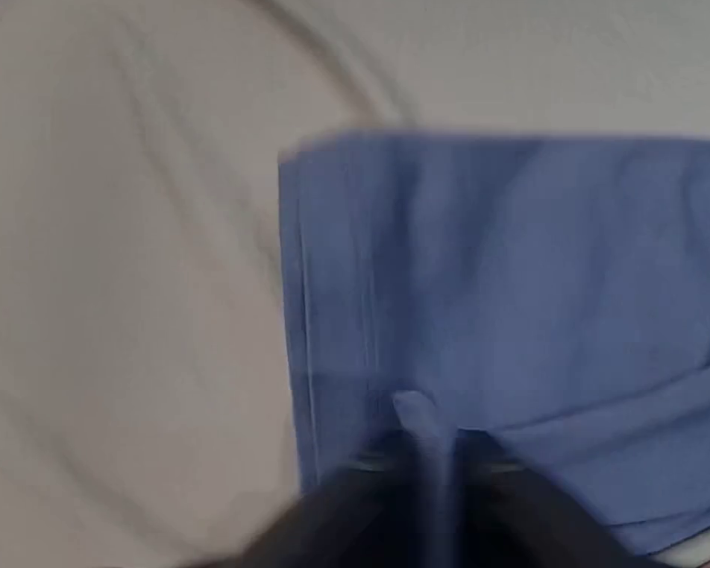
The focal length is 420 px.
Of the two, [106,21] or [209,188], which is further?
[106,21]

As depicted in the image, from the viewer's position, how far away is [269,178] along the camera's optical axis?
0.19 meters

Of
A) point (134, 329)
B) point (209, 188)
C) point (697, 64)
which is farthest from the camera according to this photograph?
point (697, 64)

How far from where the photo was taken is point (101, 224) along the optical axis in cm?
18.8

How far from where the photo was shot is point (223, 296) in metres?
0.17

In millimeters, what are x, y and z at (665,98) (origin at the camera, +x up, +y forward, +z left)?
(112, 192, -185)

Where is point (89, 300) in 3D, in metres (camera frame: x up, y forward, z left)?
(-0.009, 0.171, 0.120)

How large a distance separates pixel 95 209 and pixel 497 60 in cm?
23.6

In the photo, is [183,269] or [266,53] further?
[266,53]

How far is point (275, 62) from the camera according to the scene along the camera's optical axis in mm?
228

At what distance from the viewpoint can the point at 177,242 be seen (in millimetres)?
177

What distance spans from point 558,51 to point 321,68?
148 mm

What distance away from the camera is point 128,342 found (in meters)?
0.16

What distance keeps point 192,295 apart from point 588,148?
0.633 ft

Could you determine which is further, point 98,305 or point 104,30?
point 104,30

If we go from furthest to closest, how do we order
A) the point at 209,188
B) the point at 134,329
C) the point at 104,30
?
1. the point at 104,30
2. the point at 209,188
3. the point at 134,329

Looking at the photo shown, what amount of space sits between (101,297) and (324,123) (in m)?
0.13

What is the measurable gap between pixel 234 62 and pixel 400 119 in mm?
119

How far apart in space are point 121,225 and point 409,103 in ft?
0.50

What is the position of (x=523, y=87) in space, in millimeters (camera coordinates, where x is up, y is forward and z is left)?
(107, 201, -89)

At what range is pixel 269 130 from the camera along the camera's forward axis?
0.655 ft

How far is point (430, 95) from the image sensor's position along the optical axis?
0.662 ft

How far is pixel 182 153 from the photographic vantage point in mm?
200
